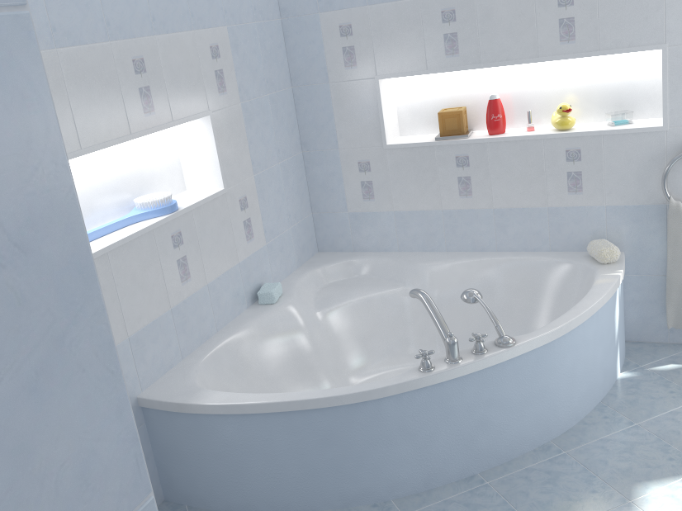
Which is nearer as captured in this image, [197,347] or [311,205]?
[197,347]

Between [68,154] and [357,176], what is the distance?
168 cm

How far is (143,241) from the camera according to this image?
267cm

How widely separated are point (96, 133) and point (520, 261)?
1.99 m

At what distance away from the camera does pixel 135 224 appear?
2742 millimetres

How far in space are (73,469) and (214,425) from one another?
85.0 inches

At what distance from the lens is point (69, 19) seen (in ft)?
7.68

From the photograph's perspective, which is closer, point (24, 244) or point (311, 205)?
point (24, 244)

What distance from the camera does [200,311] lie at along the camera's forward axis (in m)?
2.99

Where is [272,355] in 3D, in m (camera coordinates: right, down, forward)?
(-0.29, 0.43, 3.17)

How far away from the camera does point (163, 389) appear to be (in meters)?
2.67

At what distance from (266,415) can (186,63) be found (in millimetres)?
1414

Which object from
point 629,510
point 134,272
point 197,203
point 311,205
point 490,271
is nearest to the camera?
point 629,510

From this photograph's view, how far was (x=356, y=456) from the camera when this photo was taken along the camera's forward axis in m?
2.53

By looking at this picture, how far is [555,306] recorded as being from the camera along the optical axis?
3.35m

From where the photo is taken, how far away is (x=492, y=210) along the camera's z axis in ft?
11.4

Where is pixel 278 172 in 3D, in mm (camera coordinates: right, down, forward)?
(-304, -403, 3566)

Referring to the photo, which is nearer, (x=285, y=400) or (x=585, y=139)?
(x=285, y=400)

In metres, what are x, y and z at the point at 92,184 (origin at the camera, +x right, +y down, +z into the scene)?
(-0.92, -0.26, 2.70)

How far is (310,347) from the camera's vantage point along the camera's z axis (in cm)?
327

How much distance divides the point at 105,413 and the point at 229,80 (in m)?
2.85

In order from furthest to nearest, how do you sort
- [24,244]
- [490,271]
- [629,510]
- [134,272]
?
1. [490,271]
2. [134,272]
3. [629,510]
4. [24,244]

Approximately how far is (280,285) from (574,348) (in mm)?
1332
